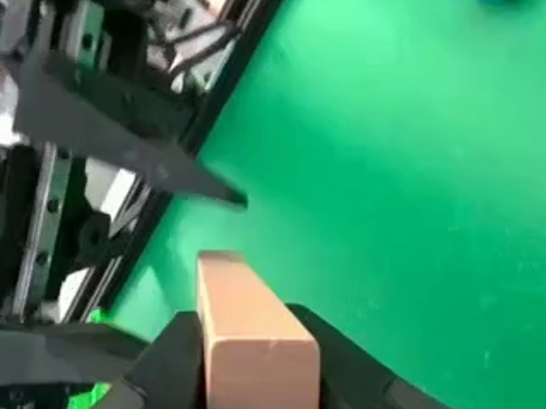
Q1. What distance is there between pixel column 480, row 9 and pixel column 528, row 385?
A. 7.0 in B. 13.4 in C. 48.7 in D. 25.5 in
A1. A

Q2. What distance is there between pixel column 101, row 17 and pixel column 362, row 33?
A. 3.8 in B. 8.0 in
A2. B

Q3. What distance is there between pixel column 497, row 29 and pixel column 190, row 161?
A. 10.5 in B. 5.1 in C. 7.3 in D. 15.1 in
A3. C

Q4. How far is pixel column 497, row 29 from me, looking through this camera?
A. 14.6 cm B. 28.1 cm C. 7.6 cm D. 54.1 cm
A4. B

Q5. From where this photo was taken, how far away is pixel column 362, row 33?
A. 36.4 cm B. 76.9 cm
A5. A

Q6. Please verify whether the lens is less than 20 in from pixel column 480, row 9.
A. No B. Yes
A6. B

